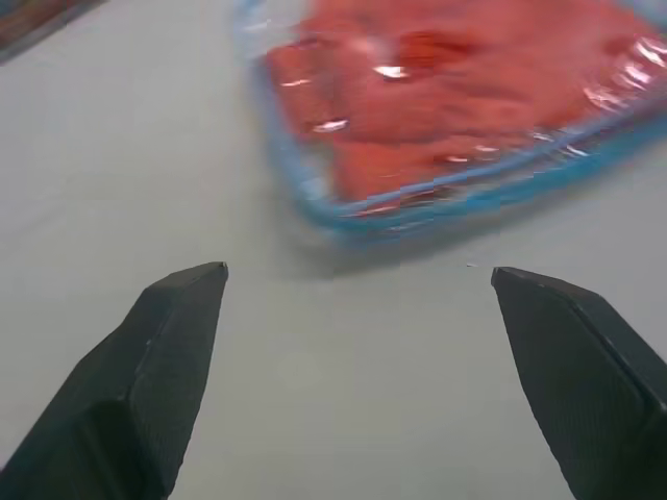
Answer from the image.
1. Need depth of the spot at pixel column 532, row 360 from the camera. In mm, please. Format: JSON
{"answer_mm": 83}
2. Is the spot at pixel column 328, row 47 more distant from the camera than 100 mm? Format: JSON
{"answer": true}
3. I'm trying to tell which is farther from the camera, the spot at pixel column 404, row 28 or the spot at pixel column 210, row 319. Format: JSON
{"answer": "spot at pixel column 404, row 28"}
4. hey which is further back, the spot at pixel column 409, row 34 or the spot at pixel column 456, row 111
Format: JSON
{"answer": "spot at pixel column 409, row 34"}
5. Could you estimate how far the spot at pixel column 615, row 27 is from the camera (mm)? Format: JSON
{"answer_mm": 197}
